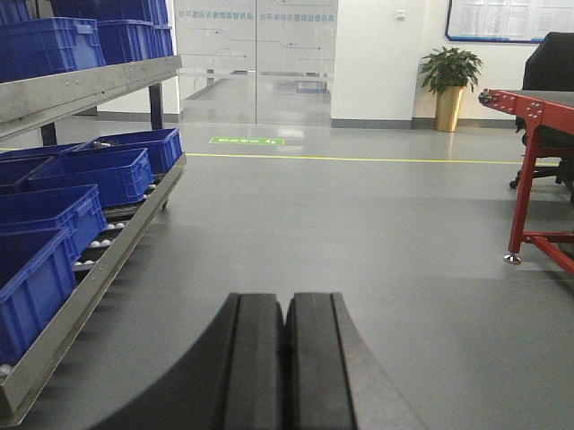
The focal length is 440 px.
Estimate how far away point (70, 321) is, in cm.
107.2
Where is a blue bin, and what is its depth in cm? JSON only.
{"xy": [37, 273], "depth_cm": 99.4}
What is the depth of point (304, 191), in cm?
307.5
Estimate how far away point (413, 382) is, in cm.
140.2
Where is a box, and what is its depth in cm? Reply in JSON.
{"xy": [122, 175], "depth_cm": 176.3}
